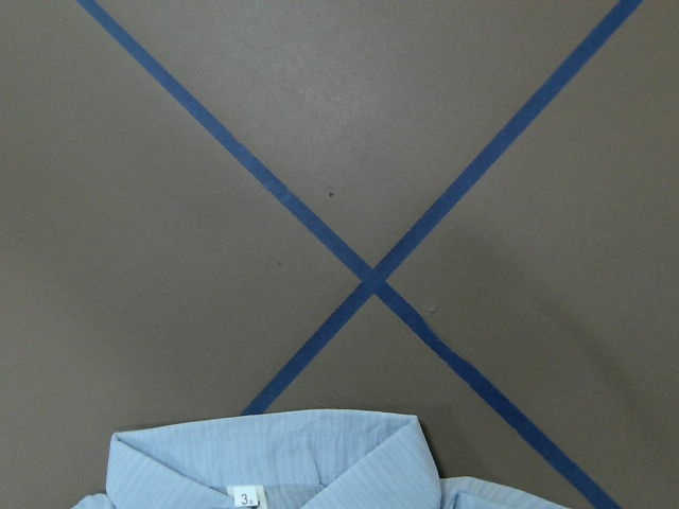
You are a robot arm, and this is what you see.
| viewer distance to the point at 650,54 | 27 cm. |
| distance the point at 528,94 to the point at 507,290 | 11 cm. |
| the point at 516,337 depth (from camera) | 27 cm. |
